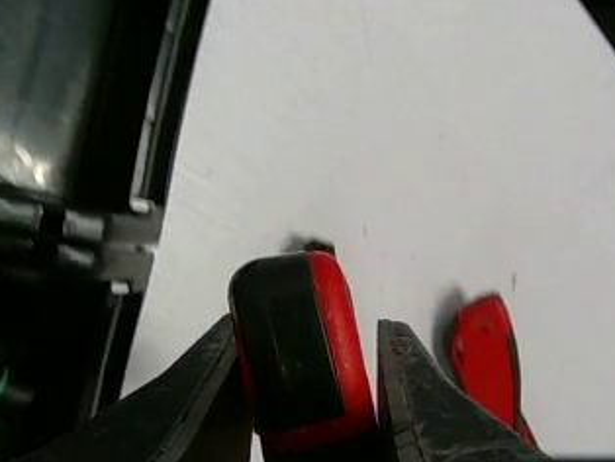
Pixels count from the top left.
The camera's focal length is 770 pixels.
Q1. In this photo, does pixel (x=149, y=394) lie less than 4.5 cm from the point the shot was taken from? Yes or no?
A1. No

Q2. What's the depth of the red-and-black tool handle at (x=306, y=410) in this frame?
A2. 11.8 cm

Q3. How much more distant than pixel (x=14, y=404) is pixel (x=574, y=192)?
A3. 21.0 cm

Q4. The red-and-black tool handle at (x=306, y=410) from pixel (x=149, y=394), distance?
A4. 2.6 cm

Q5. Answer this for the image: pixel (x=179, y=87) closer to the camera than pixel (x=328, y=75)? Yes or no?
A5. Yes

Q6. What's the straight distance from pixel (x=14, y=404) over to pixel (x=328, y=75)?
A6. 19.8 cm

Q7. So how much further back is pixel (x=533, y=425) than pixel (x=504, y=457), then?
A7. 41.6 cm

